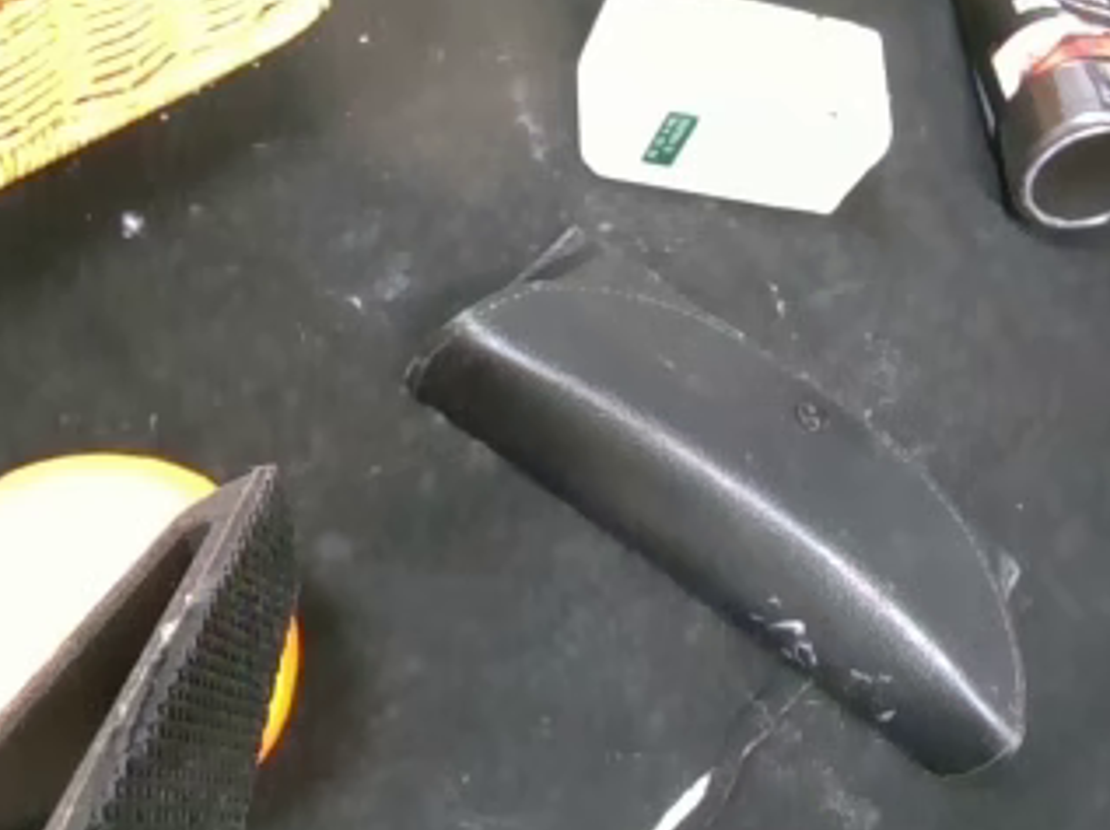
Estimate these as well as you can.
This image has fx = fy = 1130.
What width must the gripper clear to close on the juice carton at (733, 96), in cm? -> 5
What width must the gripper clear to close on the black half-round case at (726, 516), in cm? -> 6
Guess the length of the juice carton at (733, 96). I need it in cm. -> 9
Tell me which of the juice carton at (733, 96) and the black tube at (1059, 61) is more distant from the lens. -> black tube
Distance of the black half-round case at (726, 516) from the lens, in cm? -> 27
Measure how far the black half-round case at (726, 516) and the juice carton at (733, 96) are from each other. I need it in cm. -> 12
